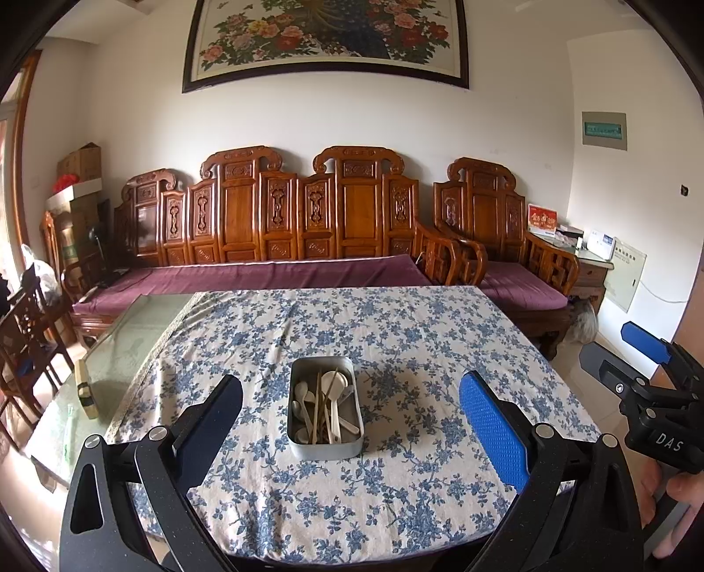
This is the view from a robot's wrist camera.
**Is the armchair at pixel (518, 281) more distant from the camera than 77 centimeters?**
Yes

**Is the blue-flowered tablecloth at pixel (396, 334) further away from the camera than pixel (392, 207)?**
No

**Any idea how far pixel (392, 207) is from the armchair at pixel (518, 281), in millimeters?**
Straight line: 827 millimeters.

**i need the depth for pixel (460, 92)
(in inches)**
Roughly 49.1 inches from the viewpoint.

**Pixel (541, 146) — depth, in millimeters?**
I'd estimate 1387 millimeters.

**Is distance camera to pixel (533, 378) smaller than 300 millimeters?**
No

